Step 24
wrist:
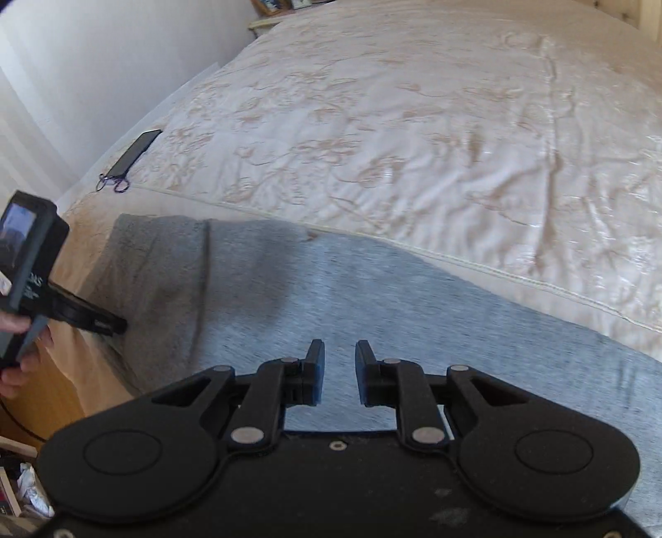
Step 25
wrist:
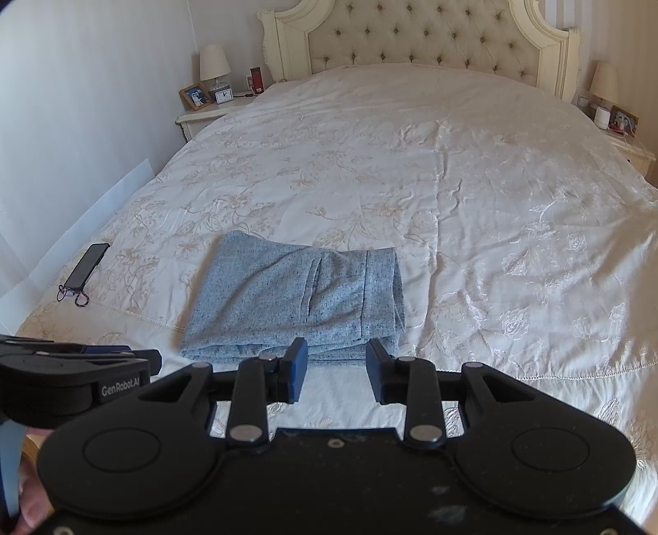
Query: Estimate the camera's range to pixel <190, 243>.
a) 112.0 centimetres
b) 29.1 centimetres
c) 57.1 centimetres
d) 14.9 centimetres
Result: c
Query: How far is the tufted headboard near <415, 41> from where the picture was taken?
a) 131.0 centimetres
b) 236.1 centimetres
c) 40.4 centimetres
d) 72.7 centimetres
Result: a
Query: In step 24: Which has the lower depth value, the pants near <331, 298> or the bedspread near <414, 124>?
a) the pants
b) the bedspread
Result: a
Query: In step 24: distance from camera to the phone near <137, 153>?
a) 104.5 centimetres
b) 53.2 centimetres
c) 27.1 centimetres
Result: b
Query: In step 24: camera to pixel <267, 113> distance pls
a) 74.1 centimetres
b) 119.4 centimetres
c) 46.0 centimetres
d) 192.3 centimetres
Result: c
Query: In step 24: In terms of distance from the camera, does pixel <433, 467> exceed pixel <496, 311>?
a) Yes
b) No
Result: b
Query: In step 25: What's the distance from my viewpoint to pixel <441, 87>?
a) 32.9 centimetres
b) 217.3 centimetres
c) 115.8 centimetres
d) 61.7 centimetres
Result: c
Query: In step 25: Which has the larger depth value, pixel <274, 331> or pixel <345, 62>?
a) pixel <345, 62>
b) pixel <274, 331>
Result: a
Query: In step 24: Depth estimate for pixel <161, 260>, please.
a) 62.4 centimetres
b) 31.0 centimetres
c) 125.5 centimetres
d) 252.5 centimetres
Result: b
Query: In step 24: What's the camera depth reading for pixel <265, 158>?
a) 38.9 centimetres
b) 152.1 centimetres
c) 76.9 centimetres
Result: a
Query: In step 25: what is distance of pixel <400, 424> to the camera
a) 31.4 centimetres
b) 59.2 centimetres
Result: a
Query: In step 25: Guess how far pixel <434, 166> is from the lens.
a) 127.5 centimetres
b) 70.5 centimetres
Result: b
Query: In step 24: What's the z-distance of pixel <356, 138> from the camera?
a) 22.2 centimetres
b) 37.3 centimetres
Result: b
